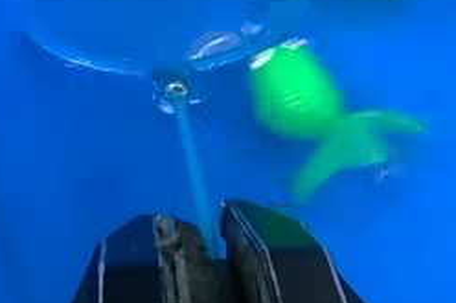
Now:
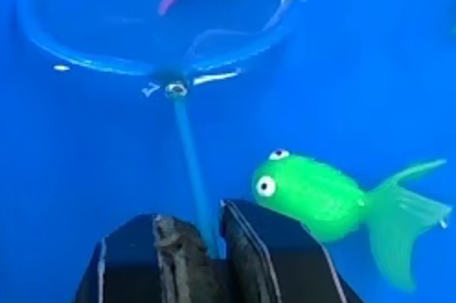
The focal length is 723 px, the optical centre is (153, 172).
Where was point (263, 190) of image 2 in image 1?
hidden
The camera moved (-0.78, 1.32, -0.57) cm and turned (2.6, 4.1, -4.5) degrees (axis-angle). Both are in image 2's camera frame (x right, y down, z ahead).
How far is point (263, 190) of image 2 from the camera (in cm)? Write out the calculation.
Match in image 1: hidden, so can't triangulate
Estimated depth ~ 14.7 cm
